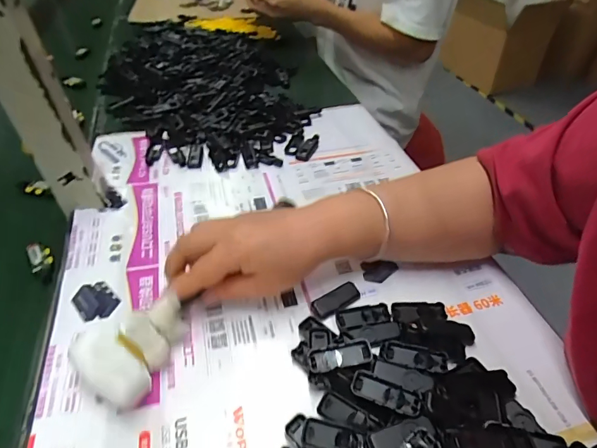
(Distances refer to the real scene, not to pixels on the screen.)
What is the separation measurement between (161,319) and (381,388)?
0.17m

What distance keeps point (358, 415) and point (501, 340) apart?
0.16 m

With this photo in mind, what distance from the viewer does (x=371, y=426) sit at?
268 mm

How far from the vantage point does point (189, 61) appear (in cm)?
73.5

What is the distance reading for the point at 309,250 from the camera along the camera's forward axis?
324 mm

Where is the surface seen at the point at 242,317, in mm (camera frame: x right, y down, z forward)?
(-48, 79, 340)

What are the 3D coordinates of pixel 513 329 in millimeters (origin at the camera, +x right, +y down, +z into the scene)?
(190, 93, 345)

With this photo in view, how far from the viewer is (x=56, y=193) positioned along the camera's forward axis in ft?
1.33

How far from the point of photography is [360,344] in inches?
11.76

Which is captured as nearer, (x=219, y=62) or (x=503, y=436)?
(x=503, y=436)

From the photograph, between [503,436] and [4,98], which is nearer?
[503,436]

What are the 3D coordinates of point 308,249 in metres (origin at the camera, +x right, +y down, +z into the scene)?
(0.009, 0.021, 0.324)

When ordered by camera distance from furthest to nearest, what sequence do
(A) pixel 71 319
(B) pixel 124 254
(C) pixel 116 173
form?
(C) pixel 116 173 > (B) pixel 124 254 > (A) pixel 71 319

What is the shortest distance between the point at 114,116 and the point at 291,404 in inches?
19.69

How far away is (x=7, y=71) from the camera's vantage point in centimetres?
32.0

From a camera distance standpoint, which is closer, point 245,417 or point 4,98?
point 245,417

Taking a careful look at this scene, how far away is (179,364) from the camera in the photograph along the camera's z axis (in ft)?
1.02

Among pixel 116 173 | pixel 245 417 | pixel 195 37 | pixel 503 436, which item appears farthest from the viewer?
pixel 195 37

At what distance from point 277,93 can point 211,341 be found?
0.46 m

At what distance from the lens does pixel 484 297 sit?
1.157 feet

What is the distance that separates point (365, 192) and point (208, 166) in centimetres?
23.6

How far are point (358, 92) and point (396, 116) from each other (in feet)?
0.35

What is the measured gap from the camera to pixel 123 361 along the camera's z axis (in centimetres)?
28.0
